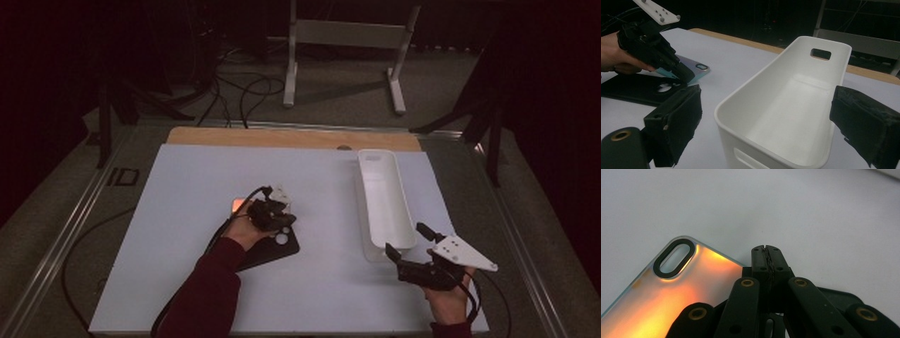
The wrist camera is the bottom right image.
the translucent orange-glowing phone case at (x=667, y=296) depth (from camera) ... 4.2 in.
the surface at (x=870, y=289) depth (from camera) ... 4.6 in.
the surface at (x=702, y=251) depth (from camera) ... 4.8 in.
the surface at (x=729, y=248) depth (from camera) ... 4.9 in.
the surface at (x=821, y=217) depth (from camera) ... 5.6 in.
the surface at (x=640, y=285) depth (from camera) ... 4.3 in.
